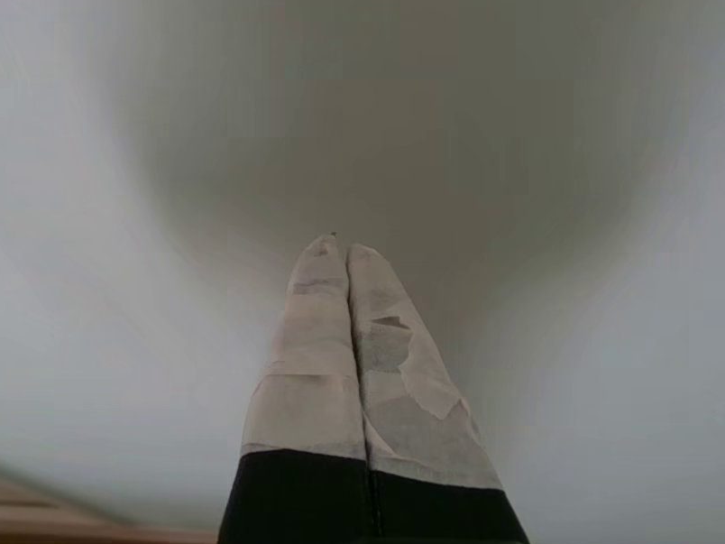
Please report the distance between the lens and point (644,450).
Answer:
Around 422 millimetres.
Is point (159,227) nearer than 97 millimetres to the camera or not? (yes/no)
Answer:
no
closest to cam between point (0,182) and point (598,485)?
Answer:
Point (0,182) is closer to the camera.
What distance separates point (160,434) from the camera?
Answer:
The camera is 397 millimetres from point (160,434).
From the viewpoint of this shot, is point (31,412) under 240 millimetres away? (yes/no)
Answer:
no
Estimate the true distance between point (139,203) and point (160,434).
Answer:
roughly 253 millimetres
